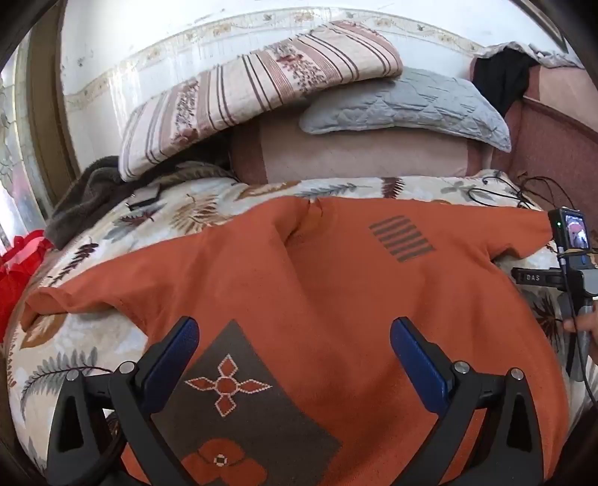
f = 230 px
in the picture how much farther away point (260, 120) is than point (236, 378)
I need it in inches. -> 14.2
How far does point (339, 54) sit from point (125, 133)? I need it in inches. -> 21.8
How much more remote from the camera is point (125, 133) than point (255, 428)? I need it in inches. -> 11.5
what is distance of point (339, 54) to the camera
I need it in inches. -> 13.9
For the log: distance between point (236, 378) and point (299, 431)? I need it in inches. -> 2.8
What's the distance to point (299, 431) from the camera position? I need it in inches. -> 5.2
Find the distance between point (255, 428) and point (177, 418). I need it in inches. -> 2.6
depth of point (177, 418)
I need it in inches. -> 5.3
